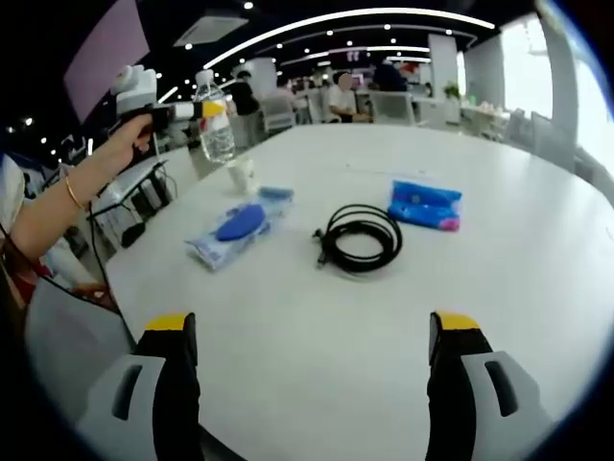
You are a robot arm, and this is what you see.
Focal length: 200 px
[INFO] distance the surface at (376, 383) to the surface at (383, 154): 56.8 cm
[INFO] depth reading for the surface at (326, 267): 26.4 cm
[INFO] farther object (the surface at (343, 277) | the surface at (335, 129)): the surface at (335, 129)
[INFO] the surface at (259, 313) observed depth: 22.2 cm
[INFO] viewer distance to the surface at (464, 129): 243.0 cm
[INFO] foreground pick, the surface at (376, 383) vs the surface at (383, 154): the surface at (376, 383)
